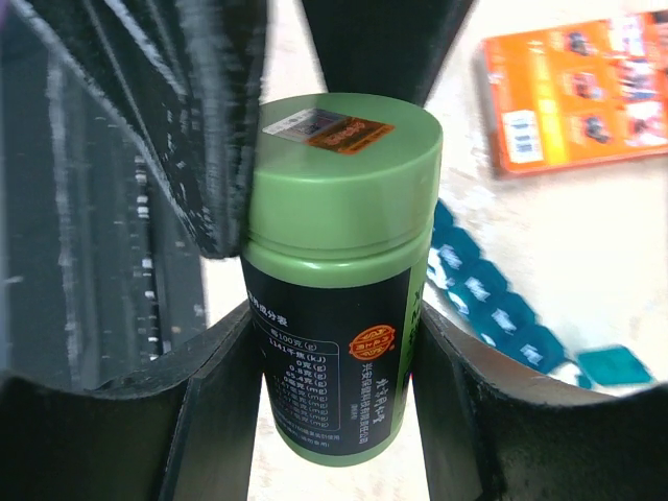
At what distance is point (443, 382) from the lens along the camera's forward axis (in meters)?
0.099

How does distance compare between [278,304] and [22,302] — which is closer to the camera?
[278,304]

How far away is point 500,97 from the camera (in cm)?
28.5

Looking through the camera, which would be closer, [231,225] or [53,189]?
[231,225]

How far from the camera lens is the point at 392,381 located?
117mm

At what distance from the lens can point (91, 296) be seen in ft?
1.013

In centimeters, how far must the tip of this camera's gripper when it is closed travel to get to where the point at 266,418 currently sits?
19.2

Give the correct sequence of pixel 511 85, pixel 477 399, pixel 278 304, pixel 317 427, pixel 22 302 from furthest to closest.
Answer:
pixel 22 302
pixel 511 85
pixel 317 427
pixel 278 304
pixel 477 399

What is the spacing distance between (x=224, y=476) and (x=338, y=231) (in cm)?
6.2

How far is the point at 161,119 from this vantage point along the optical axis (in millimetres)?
74

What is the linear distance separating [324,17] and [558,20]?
0.291m

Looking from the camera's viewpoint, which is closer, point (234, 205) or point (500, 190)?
point (234, 205)

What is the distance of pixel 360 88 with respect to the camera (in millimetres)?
113

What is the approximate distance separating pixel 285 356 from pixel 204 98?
0.067m

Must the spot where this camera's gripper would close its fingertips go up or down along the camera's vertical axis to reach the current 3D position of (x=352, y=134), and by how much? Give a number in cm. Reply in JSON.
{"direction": "up", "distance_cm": 4.4}

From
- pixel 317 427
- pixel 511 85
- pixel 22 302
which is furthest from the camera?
pixel 22 302

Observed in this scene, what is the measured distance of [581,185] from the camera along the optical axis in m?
0.303

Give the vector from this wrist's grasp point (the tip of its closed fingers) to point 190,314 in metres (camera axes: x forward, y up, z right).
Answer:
(0.163, -0.026, -0.114)

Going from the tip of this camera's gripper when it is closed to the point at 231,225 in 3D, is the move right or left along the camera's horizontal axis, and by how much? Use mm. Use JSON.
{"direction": "left", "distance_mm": 20}

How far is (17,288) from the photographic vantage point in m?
0.309

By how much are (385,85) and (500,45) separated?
232 millimetres

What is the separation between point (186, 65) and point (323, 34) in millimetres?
63

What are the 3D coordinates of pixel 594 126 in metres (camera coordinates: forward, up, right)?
(0.281, 0.090, 0.174)

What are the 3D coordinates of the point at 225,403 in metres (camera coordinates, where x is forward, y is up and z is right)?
(0.092, -0.033, -0.026)

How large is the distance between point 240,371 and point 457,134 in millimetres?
264

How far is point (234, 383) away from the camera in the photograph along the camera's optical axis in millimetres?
99

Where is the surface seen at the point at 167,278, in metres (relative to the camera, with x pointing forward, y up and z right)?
(0.315, -0.016, -0.134)
